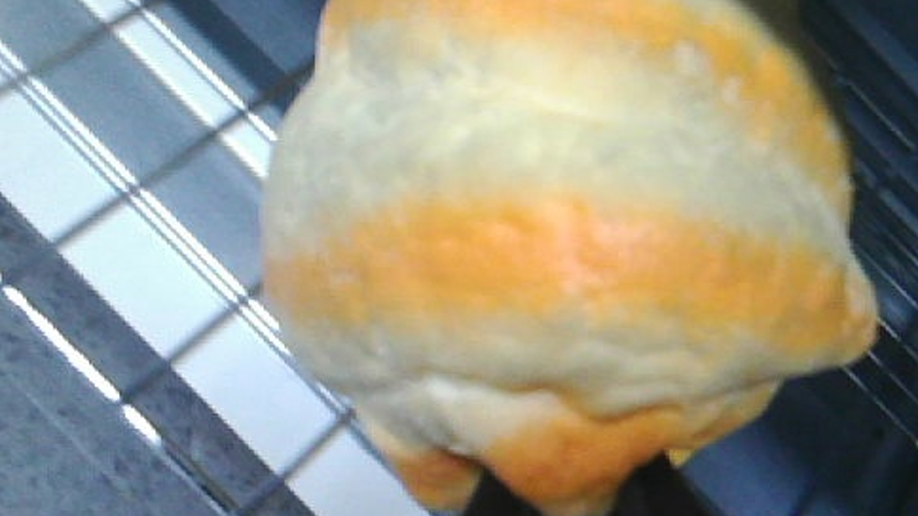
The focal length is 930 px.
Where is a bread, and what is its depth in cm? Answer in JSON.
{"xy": [558, 192], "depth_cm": 9.0}
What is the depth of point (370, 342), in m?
0.101
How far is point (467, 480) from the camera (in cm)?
10.8
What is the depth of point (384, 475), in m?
0.182
